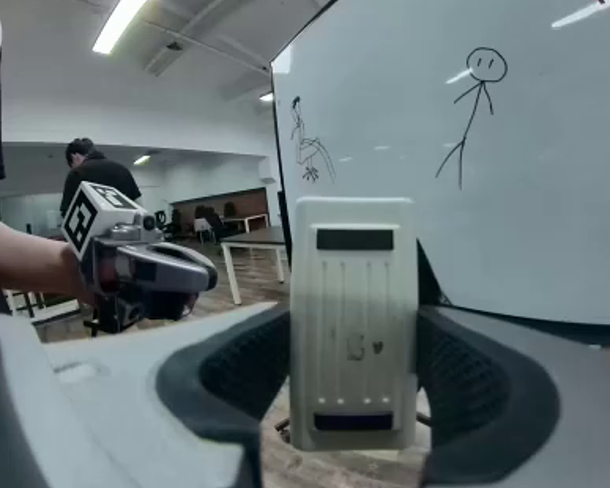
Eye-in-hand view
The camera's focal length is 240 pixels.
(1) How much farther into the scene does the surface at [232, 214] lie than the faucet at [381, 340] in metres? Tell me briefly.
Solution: I don't see any faucet in this image.
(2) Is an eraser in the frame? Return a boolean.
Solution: True
